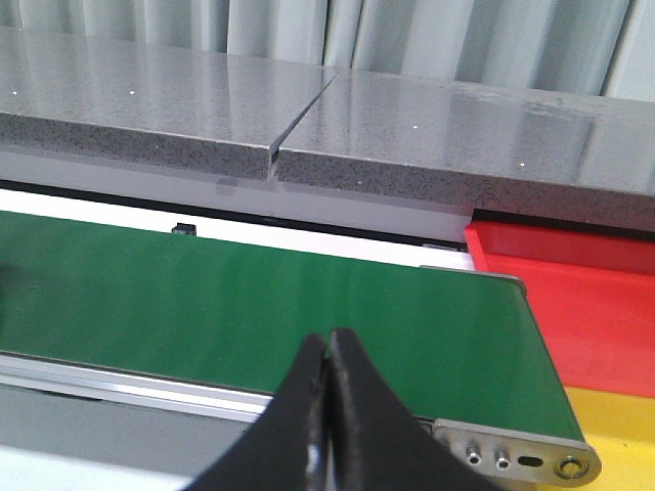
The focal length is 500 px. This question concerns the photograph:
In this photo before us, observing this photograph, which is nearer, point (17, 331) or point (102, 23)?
point (17, 331)

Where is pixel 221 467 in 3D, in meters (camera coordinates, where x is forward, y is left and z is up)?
(0.065, 0.013, -0.030)

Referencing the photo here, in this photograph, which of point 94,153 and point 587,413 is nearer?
point 587,413

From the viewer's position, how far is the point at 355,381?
0.089 meters

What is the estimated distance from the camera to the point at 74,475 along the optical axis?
284mm

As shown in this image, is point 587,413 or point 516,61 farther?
point 516,61

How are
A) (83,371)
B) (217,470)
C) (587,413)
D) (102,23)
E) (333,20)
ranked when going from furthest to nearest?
(102,23) → (333,20) → (587,413) → (83,371) → (217,470)

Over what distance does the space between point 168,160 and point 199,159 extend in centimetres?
3.5

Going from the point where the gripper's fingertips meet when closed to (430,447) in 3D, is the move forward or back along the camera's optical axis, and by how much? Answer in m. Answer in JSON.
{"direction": "back", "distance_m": 0.047}

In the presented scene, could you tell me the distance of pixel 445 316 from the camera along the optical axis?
0.329 m

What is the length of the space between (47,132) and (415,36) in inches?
31.68

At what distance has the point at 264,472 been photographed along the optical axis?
0.209 feet

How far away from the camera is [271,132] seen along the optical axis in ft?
1.896

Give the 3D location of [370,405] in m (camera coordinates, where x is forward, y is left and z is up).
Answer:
(0.081, -0.007, -0.028)

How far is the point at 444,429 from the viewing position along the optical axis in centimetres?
24.5

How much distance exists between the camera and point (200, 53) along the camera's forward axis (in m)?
1.072

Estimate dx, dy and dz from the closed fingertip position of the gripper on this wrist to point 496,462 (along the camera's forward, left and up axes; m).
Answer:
(0.126, -0.079, -0.078)

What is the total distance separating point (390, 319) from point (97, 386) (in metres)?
0.171

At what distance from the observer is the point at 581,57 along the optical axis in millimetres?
1062

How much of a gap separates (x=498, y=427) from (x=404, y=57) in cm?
100.9

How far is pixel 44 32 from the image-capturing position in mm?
1127

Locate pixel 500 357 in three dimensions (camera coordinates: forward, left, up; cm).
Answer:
(29.7, -10.4, -7.3)

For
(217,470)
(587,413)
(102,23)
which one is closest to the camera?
(217,470)

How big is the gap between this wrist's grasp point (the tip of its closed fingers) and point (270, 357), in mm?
170

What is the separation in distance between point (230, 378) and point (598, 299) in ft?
1.286

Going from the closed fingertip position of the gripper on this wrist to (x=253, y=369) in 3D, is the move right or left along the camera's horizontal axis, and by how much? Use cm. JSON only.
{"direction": "left", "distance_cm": 4.1}

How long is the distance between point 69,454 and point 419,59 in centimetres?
103.6
